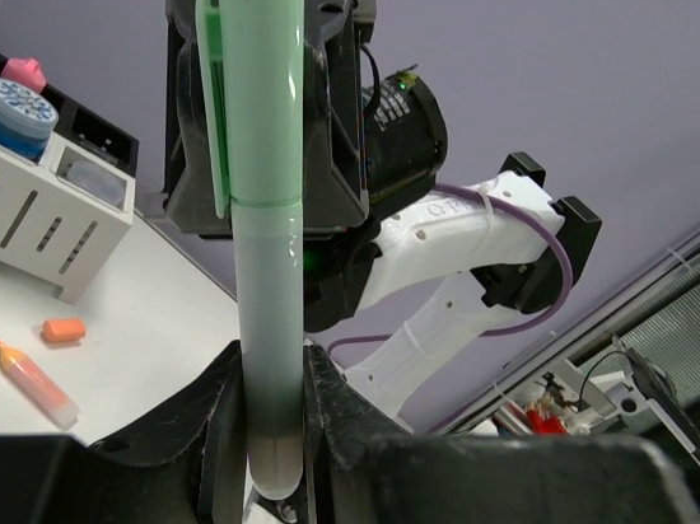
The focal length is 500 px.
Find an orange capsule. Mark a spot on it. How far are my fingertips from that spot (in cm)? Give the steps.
Where the fingertips would meet: at (276, 351), depth ≈ 14.9 cm
Orange capsule: at (64, 330), depth ≈ 51.3 cm
Forward = object depth - fingertip depth = 51.3 - 14.9 = 36.4 cm
Right of the fingertips ≈ -23.5 cm
Down from the fingertips ≈ 1.8 cm
Total distance = √(forward² + right² + down²) = √(36.4² + (-23.5)² + 1.8²) = 43.4 cm
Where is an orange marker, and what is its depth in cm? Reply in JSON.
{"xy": [36, 379], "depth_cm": 45.5}
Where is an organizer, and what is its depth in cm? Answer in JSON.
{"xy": [7, 207], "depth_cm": 48.0}
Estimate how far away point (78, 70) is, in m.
0.80
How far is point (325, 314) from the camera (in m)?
0.30
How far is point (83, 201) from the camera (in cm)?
49.4
